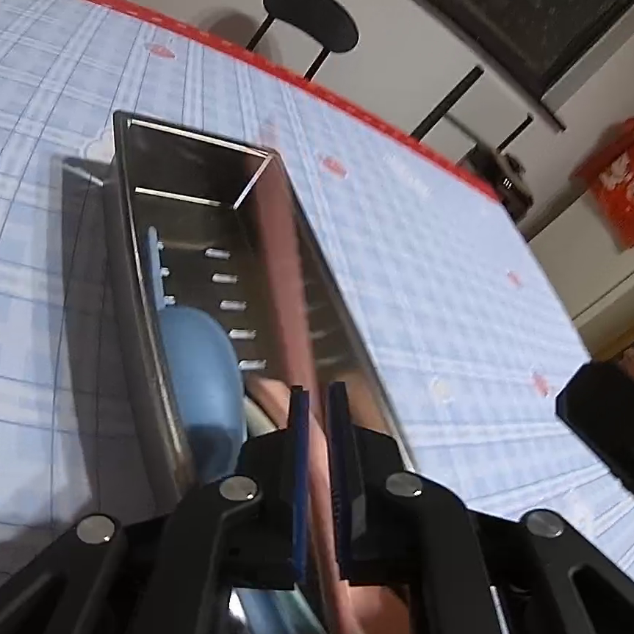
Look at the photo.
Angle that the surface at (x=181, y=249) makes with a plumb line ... 88°
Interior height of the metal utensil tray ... 4.0 centimetres
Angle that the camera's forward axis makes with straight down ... 52°
